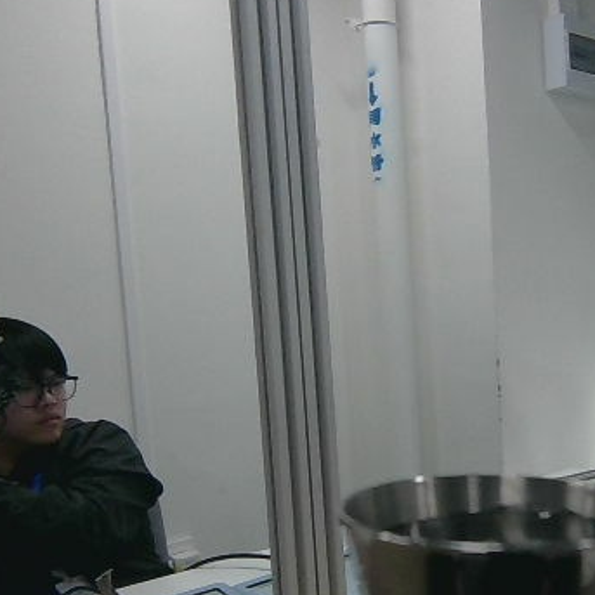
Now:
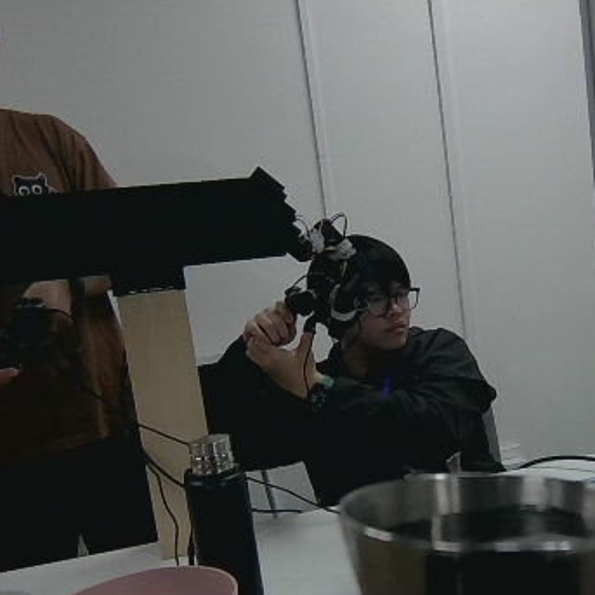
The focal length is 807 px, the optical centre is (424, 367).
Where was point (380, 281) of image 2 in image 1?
[31, 370]
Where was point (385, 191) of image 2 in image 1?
[47, 267]
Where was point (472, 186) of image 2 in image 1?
[146, 268]
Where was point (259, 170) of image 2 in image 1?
out of view
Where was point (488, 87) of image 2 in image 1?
[165, 171]
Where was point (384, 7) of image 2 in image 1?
[53, 77]
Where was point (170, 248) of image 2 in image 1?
out of view
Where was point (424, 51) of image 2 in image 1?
[96, 126]
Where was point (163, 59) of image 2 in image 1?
out of view
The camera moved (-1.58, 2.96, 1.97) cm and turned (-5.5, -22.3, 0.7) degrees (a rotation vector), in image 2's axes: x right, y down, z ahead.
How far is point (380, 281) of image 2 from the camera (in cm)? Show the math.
Same point in image 1: (31, 370)
Lens distortion: small
With the camera's turn undone = (31, 370) rotated by (5.5, 22.3, -0.7) degrees = (371, 297)
Parallax in y = 297 − 281 = 16 px
Pixels from centre = 297 − 367 = -70 px
Depth = (focal length × move down − pixels from centre × move ahead) / parallax = (807 × 2.96 − (-70) × 1.97) / 16 = (2388.72 − (-137.9)) / 16 = 2526.62 / 16 = 157.9 cm
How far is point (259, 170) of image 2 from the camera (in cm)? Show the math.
Same point in image 1: out of view, so can't triangulate
Estimated depth ≈ 120.1 cm
